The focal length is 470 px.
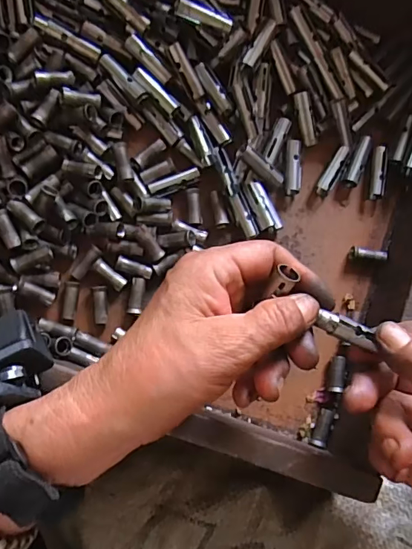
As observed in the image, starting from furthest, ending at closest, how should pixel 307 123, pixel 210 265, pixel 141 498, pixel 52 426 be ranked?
1. pixel 307 123
2. pixel 141 498
3. pixel 210 265
4. pixel 52 426

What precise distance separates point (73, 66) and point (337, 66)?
7.18 inches

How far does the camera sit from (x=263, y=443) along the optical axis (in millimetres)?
262

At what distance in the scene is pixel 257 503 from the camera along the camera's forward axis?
311mm

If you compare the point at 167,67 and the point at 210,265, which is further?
the point at 167,67

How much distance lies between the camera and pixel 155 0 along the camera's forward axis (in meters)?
0.316

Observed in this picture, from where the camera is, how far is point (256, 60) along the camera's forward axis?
0.323 metres

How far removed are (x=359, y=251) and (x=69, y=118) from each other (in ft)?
0.710

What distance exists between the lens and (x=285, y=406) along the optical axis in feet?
1.054

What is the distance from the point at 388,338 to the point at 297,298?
51mm

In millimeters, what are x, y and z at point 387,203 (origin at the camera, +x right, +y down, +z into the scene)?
(134, -52, 348)

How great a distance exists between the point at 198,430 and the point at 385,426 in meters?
0.099

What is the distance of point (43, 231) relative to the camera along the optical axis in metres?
0.309

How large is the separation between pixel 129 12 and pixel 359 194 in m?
0.200

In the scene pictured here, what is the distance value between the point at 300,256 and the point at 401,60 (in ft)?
0.553

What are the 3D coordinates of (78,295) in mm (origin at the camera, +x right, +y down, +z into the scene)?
(-85, 14, 321)

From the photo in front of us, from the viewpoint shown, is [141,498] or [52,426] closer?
[52,426]

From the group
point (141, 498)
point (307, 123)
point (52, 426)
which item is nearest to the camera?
point (52, 426)

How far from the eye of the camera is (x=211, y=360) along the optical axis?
0.201 m

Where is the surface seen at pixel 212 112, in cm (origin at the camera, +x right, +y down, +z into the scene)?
(0.5, -11.3, 33.6)

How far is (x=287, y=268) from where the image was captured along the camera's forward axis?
0.236 m

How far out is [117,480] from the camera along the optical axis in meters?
0.309

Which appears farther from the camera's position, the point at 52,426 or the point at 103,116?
the point at 103,116
